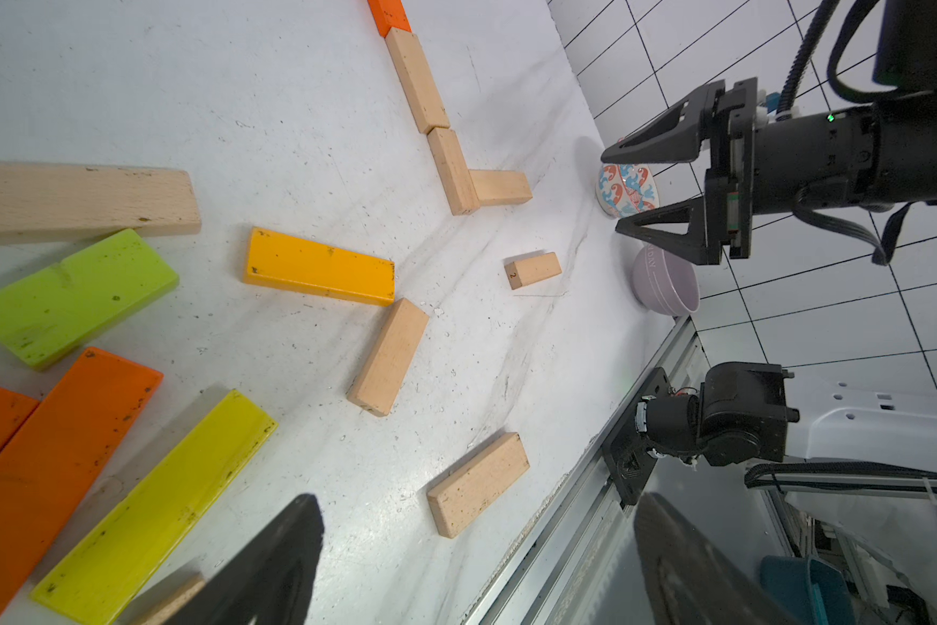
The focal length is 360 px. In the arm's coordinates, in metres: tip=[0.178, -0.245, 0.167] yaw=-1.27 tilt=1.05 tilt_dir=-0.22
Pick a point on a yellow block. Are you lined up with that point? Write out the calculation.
Yellow block: at (99, 577)
Where the gripper would land if lowered vertically: (291, 484)
Gap right in the picture: about -0.068 m
Gap up in the picture: about -0.027 m
Picture right, in the arm's axes = (cos(yaw), sin(yaw)) = (cos(-1.27), sin(-1.27)) = (0.296, -0.955)
Picture up, in the arm's axes = (-sin(yaw), cos(yaw)) = (0.955, 0.296)
Move = gap right * picture right + gap up * picture up = -0.068 * (0.296, -0.955) + (-0.027) * (0.955, 0.296) = (-0.046, 0.057) m
Goal = tip + move = (0.178, -0.245) + (-0.046, 0.057) = (0.132, -0.188) m
Distance to move = sqrt((-0.046)^2 + 0.057^2) = 0.073 m
Lined up (within 0.02 m)? 0.073 >= 0.02, so no
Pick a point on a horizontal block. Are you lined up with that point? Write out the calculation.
Horizontal block: at (39, 188)
Where the gripper would land if lowered vertically: (291, 484)
Gap right in the picture: about -0.126 m
Gap up in the picture: about 0.113 m
Picture right, in the arm's axes = (cos(yaw), sin(yaw)) = (cos(-1.27), sin(-1.27)) = (0.296, -0.955)
Picture up, in the arm's axes = (-sin(yaw), cos(yaw)) = (0.955, 0.296)
Move = gap right * picture right + gap up * picture up = -0.126 * (0.296, -0.955) + 0.113 * (0.955, 0.296) = (0.071, 0.154) m
Goal = tip + move = (0.178, -0.245) + (0.071, 0.154) = (0.249, -0.091) m
Distance to move = sqrt(0.071^2 + 0.154^2) = 0.170 m
Lined up (within 0.02 m)? 0.170 >= 0.02, so no
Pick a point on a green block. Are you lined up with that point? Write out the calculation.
Green block: at (46, 313)
Where the gripper would land if lowered vertically: (291, 484)
Gap right in the picture: about -0.109 m
Gap up in the picture: about 0.064 m
Picture right, in the arm's axes = (cos(yaw), sin(yaw)) = (cos(-1.27), sin(-1.27)) = (0.296, -0.955)
Picture up, in the arm's axes = (-sin(yaw), cos(yaw)) = (0.955, 0.296)
Move = gap right * picture right + gap up * picture up = -0.109 * (0.296, -0.955) + 0.064 * (0.955, 0.296) = (0.029, 0.123) m
Goal = tip + move = (0.178, -0.245) + (0.029, 0.123) = (0.207, -0.122) m
Distance to move = sqrt(0.029^2 + 0.123^2) = 0.126 m
Lined up (within 0.02 m)? 0.126 >= 0.02, so no
